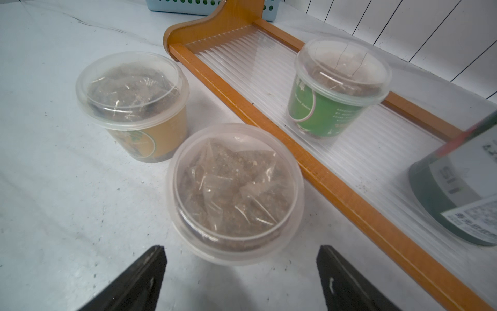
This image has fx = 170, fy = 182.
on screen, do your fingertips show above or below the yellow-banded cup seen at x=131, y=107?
below
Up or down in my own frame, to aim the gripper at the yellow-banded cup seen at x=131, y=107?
up
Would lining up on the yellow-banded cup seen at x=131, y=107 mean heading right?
nope
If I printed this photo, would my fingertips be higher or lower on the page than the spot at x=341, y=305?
higher
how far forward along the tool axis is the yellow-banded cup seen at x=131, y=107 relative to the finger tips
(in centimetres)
6.0 centimetres
